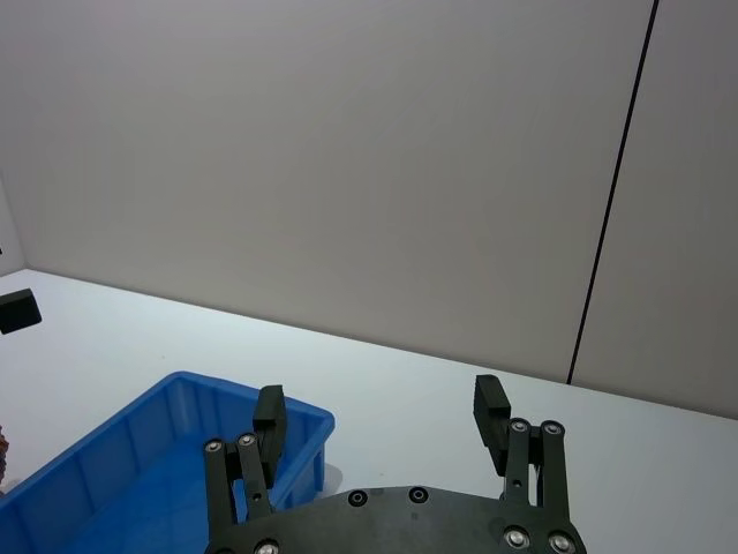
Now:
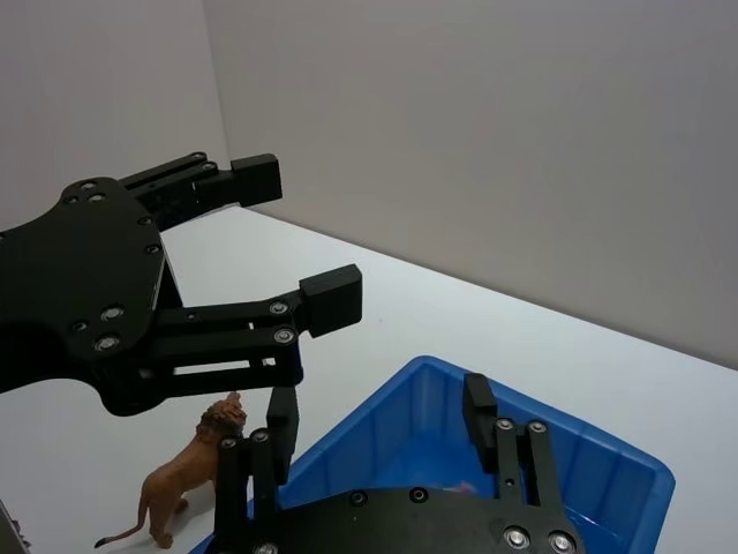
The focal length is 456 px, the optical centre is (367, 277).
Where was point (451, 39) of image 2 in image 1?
[202, 122]
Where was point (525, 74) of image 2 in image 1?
[259, 150]
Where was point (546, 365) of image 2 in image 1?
[297, 371]
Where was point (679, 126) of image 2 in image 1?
[360, 187]
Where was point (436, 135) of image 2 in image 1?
[203, 197]
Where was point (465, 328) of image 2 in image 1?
[237, 352]
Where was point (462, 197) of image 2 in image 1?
[231, 246]
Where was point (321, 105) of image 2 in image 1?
[101, 172]
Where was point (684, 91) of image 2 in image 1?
[358, 164]
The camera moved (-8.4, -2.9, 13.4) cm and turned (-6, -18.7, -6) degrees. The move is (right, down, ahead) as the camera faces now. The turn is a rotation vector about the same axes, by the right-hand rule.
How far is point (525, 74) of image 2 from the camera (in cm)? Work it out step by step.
Same point in image 1: (259, 150)
Lens distortion: small
Corrected for the turn = (259, 150) rotated by (6, 18.7, 6) degrees = (425, 96)
Shift in x = 425 - 525 = -100 px
Pixels from centre = 425 - 367 = 58 px
Depth = (focal length * move right - pixels from centre * move ahead) / shift = (456 * (-8.4) - 58 * 13.4) / (-100) = (-3830.4 - 777.2) / (-100) = -4607.6 / (-100) = 46.1 cm
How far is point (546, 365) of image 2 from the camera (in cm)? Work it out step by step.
Same point in image 1: (297, 371)
Lens distortion: small
Corrected for the turn = (297, 371) rotated by (6, 18.7, 6) degrees = (440, 322)
Shift in x = 440 - 546 = -106 px
Pixels from centre = 440 - 367 = 73 px
Depth = (focal length * move right - pixels from centre * move ahead) / shift = (456 * (-8.4) - 73 * 13.4) / (-106) = (-3830.4 - 978.2) / (-106) = -4808.6 / (-106) = 45.4 cm
